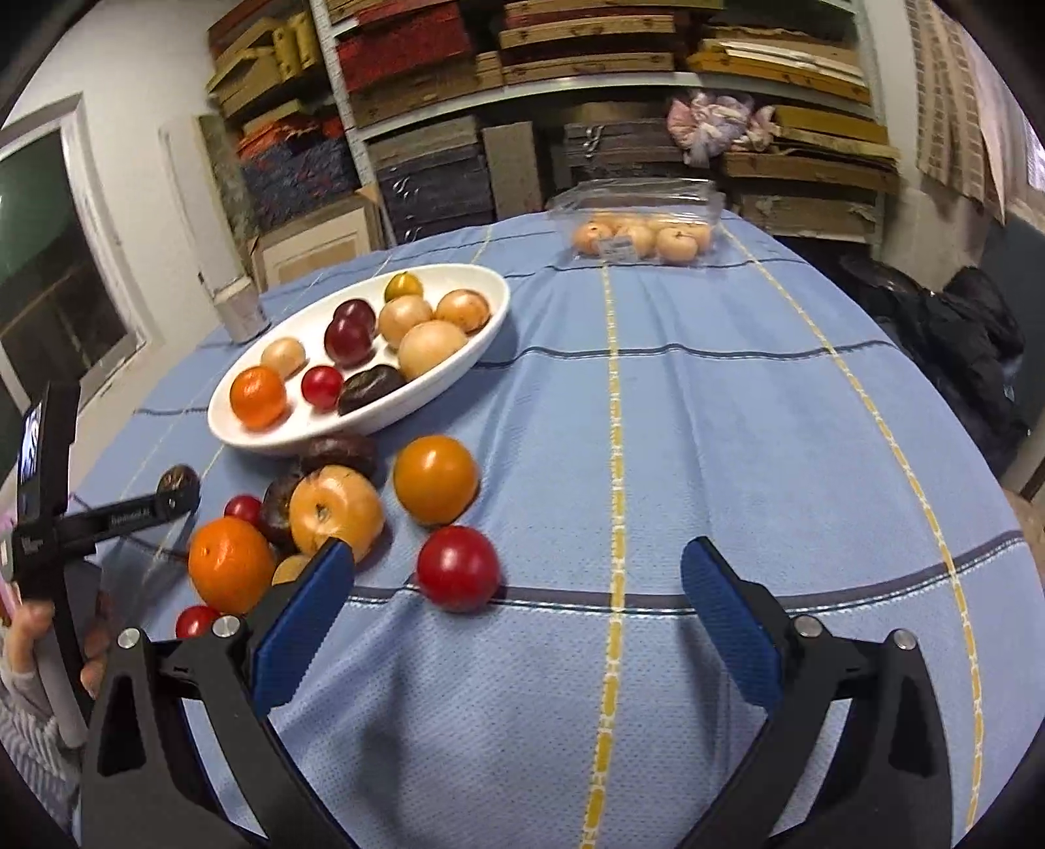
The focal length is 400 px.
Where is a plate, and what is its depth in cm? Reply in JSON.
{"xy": [366, 428], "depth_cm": 20.7}
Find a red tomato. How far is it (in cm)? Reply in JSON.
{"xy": [458, 569], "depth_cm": 13.1}
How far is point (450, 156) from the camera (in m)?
1.10
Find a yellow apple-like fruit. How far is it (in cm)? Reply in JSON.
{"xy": [337, 510], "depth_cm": 15.5}
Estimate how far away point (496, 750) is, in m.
0.10
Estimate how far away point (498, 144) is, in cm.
107.6
